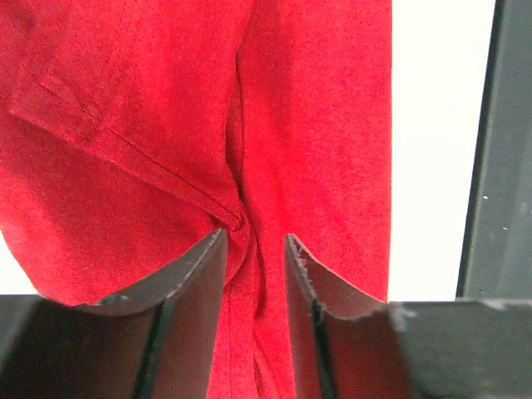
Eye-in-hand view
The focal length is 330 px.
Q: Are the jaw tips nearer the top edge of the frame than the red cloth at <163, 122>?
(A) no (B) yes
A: (A) no
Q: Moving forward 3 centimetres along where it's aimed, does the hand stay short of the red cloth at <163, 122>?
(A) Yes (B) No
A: (A) Yes
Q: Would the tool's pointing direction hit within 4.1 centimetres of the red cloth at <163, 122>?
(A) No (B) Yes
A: (A) No
